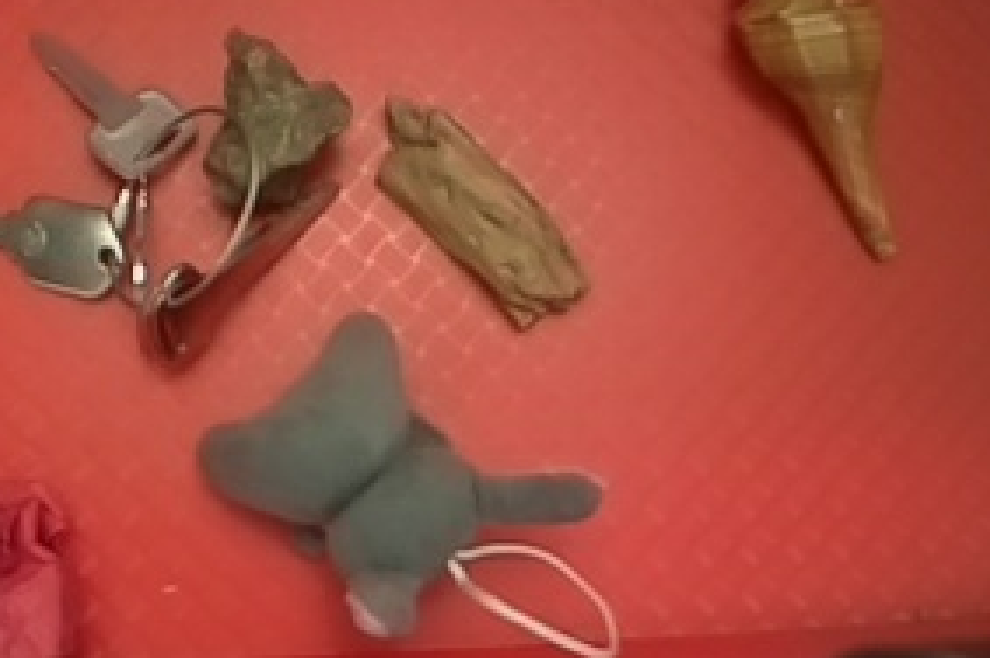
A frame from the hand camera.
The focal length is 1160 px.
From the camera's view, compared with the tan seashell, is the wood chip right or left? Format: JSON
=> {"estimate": "left"}
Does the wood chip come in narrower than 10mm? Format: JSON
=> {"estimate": false}
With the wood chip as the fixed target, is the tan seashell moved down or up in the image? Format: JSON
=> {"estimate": "down"}
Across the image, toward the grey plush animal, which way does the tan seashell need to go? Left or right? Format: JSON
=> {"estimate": "left"}
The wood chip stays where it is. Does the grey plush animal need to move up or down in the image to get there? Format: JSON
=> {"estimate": "up"}
